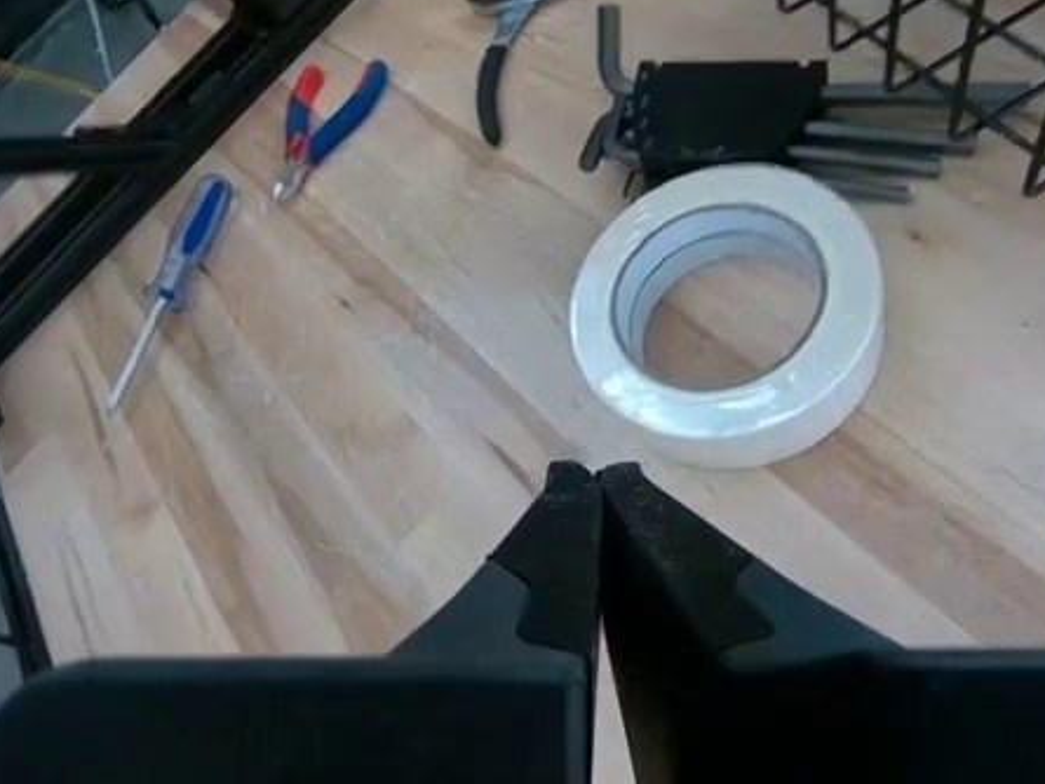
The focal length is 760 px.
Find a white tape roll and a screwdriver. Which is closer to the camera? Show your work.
White tape roll: at (738, 210), depth ≈ 30.1 cm
Screwdriver: at (196, 231), depth ≈ 48.2 cm
Compare the depths: 30.1 < 48.2
Closer to the camera: white tape roll
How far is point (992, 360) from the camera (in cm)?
27.0
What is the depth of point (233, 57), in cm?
55.9
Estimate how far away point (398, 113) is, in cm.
47.1
